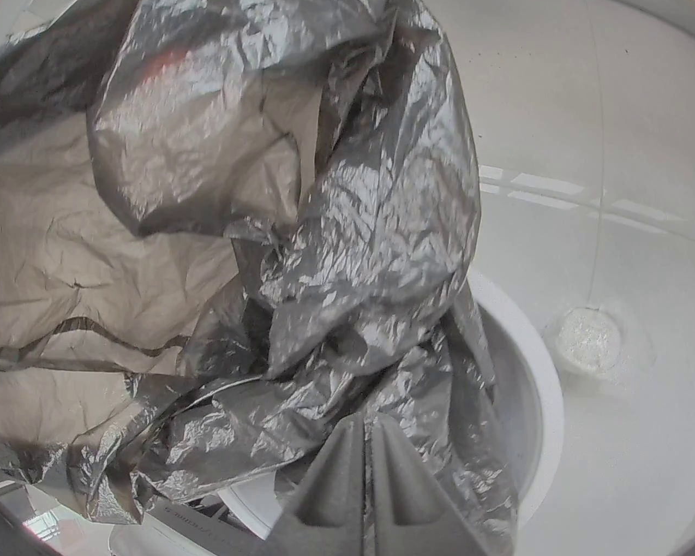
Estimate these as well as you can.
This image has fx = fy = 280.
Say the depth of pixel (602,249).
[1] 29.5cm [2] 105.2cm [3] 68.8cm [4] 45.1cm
[1]
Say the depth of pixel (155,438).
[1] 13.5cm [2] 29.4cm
[1]
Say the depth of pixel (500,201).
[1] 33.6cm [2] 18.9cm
[1]
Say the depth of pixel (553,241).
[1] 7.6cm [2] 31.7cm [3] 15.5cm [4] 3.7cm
[2]
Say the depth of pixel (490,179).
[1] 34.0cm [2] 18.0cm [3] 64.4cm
[1]
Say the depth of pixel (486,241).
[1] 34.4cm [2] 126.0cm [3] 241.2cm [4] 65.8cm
[1]
